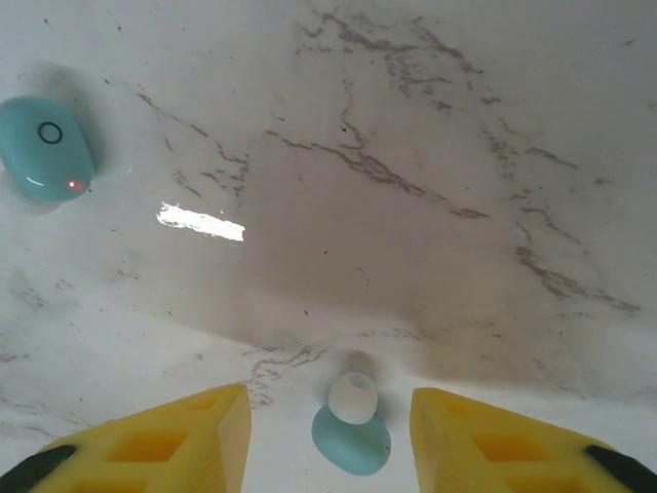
Viewing this photo on a small screen that starts at the top and scrolls down, which of the ringed earbud at (46, 149) or the tipped earbud at (351, 440) comes into view last?
Answer:
the tipped earbud
The arm must reach the tipped earbud at (351, 440), starting from the ringed earbud at (46, 149); which direction across the image is that, right or left?
Answer:
right
Which side of the tipped earbud at (351, 440), right or left in the camera view, faces away from the ringed earbud at (46, 149)?
Answer:
right
